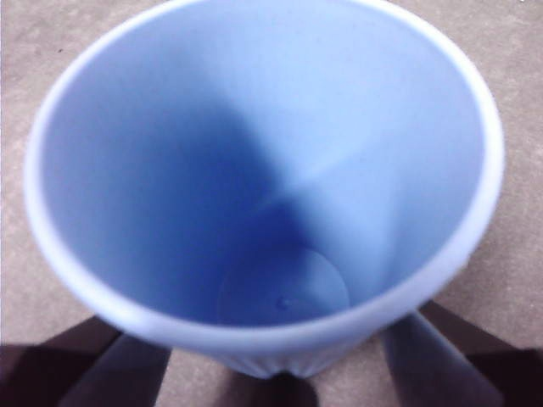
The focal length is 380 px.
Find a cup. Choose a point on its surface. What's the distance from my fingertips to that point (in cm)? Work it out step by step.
Where the fingertips would meet: at (278, 276), depth ≈ 13.4 cm
Cup: at (260, 177), depth ≈ 12.6 cm
Ahead = object depth - fingertip depth = 12.6 - 13.4 = -0.8 cm
Right of the fingertips ≈ -0.6 cm
Down from the fingertips ≈ -3.4 cm
Distance = sqrt(ahead^2 + right^2 + down^2) = sqrt((-0.8)^2 + (-0.6)^2 + (-3.4)^2) = 3.5 cm
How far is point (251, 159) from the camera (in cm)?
11.9
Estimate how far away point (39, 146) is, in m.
0.062
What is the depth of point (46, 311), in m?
0.165
